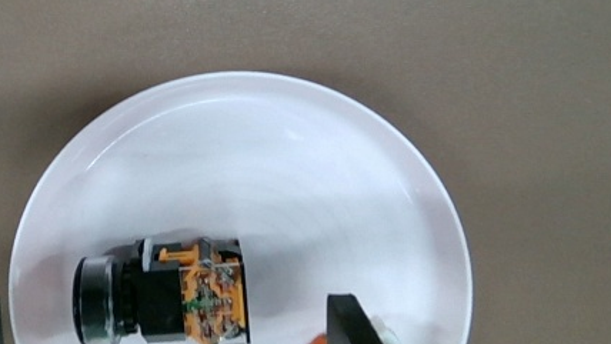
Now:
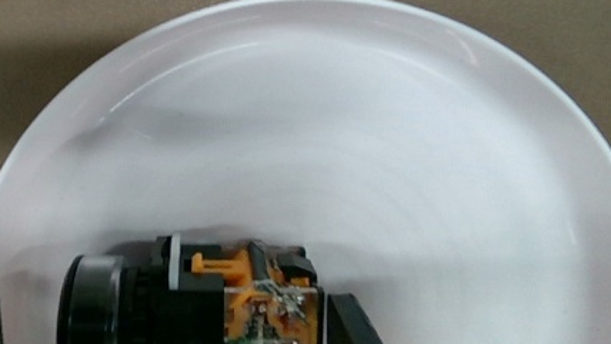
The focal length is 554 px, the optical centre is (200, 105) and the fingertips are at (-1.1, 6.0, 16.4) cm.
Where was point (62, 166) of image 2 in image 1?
[68, 197]
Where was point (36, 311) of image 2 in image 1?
[57, 297]
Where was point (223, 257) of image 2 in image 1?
[181, 250]
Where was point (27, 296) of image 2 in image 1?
[50, 287]
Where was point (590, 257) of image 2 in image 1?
[431, 230]
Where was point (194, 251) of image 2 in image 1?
[162, 248]
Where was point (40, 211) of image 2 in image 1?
[56, 229]
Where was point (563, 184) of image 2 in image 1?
[407, 183]
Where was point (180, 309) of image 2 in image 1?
[153, 285]
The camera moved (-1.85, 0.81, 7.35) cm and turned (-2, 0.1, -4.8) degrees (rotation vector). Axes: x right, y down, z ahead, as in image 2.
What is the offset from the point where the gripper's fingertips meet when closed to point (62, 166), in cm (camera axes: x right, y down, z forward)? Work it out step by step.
Match in image 1: (68, 197)
Lens distortion: small
With the camera's turn undone = (68, 197) rotated by (2, -0.1, 4.8) degrees = (61, 166)
Parallax in x = 61 − 62 = -1 px, too small to triangulate
Estimated depth ≈ 15.2 cm
Right of the camera = (x − centre x) × depth / focal length = (62 − 200) × 15.2 / 554 = -3.8 cm
Down from the camera = (y − centre y) × depth / focal length = (166 − 105) × 15.2 / 554 = 1.7 cm
Offset = (right, down, depth) − fingertips = (-3.8, 1.7, 15.2) − (-1.1, 6.0, 16.4) = (-2.7, -4.3, -1.2) cm
If I closed now, would that point be between the fingertips? no
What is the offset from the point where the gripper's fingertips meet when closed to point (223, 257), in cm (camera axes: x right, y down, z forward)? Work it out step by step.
Match in image 1: (181, 250)
Lens distortion: small
With the camera's turn undone = (181, 250) rotated by (2, -0.1, 4.8) degrees = (169, 227)
Parallax in x = 169 − 223 = -54 px
Pixels from centre = 169 − 200 = -31 px
Depth = (focal length × move right − pixels from centre × move ahead) / parallax = (554 × (-1.85) − (-31) × 7.35) / (-54) = (-1024.9 − (-227.85)) / (-54) = -797.05 / (-54) = 14.8 cm
Right of the camera = (x − centre x) × depth / focal length = (223 − 200) × 14.8 / 554 = 0.6 cm
Down from the camera = (y − centre y) × depth / focal length = (257 − 105) × 14.8 / 554 = 4.1 cm
Offset = (right, down, depth) − fingertips = (0.6, 4.1, 14.8) − (-1.1, 6.0, 16.4) = (1.7, -1.9, -1.6) cm
If I closed now, would that point be between the fingertips? no
